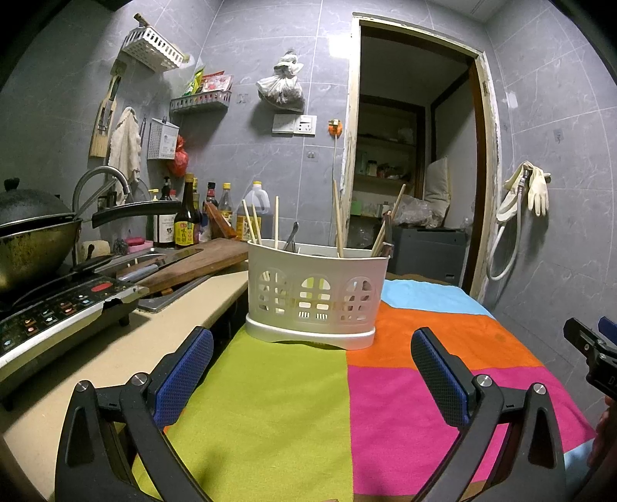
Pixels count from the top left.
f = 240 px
farthest of the point at 287,162 and the point at 330,295: The point at 287,162
the point at 434,77 / the point at 287,162 distance: 157.5 centimetres
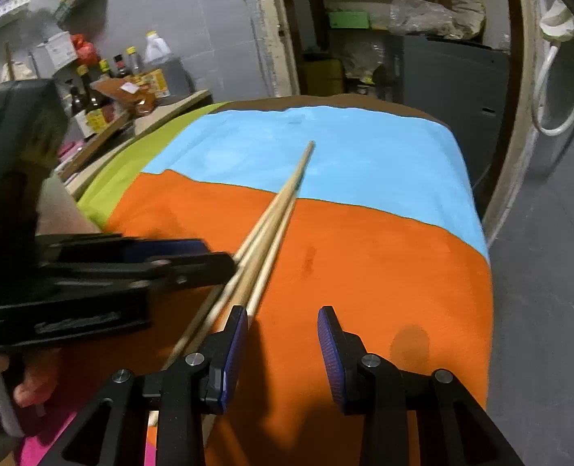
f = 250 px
farthest of the point at 268,455 and the point at 293,366: The point at 293,366
the point at 360,265 / the point at 197,52 distance: 75.0 centimetres
